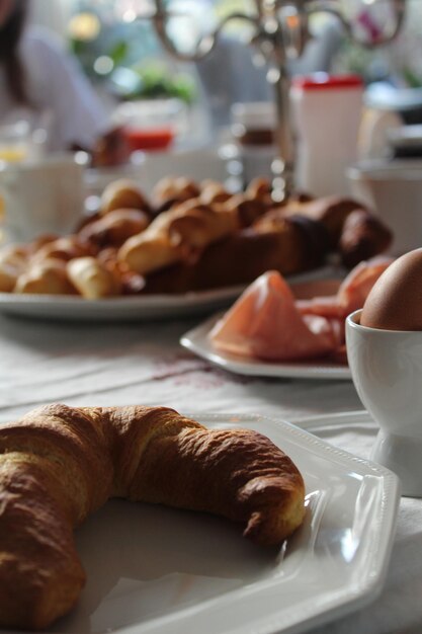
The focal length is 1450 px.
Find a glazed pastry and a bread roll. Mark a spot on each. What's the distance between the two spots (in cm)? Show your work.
Glazed pastry: at (247, 258), depth ≈ 127.2 cm
Bread roll: at (45, 279), depth ≈ 125.7 cm
Difference in the image plane ≈ 17.6 cm
Depth difference = 127.2 − 125.7 = 1.5 cm
Total distance = √(difference in the image plane² + depth difference²) = √(17.6² + 1.5²) = 17.7 cm
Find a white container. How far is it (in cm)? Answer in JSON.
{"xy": [326, 131], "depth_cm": 163.6}
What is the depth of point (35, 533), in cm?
76.0
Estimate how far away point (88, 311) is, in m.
1.223
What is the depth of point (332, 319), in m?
1.095
